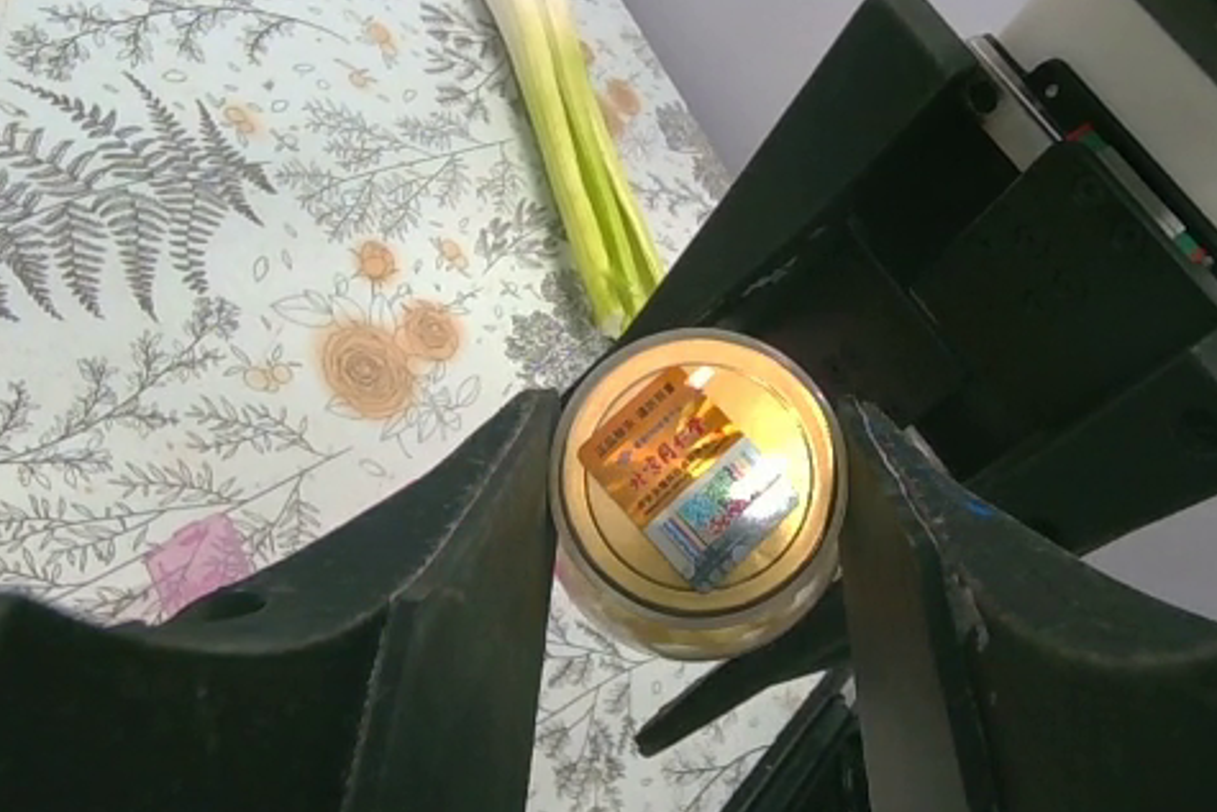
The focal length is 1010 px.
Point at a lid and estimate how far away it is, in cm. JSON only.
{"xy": [698, 441], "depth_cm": 13.1}
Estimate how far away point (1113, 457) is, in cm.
16.3
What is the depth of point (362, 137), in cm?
47.3
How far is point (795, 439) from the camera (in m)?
0.132
